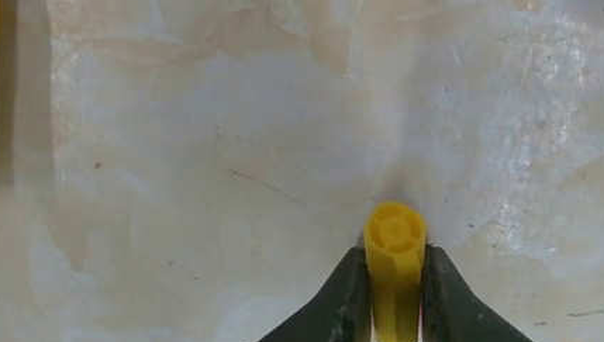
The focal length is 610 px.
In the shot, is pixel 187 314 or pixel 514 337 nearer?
pixel 514 337

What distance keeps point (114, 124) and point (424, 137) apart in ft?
0.228

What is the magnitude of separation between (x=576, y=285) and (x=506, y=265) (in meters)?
0.021

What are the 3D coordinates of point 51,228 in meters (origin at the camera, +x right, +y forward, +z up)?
(-0.058, 0.153, -0.014)

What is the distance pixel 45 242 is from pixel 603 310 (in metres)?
0.143

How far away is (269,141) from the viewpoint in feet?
0.467

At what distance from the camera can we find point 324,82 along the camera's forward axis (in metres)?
0.137

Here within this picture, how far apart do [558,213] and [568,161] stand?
0.55 inches

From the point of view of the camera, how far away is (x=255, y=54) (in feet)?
0.444

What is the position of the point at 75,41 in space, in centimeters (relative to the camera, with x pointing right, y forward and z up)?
(-4.7, 13.7, 2.7)

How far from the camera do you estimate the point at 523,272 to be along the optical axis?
152mm

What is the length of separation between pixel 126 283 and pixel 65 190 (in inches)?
1.06

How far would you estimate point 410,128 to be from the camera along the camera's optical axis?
5.50 inches

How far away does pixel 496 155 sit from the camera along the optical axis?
0.141 meters

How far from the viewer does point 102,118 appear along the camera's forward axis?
0.467 feet

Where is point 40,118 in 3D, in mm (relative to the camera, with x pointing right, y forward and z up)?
(-56, 143, 11)

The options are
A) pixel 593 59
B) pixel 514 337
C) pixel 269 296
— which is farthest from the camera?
pixel 269 296

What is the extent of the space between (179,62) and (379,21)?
44mm

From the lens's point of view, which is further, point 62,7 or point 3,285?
point 3,285

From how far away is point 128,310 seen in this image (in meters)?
0.160

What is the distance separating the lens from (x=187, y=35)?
13.5 cm

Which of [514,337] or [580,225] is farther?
[580,225]

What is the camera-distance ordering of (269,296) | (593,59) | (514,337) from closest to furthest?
(514,337), (593,59), (269,296)
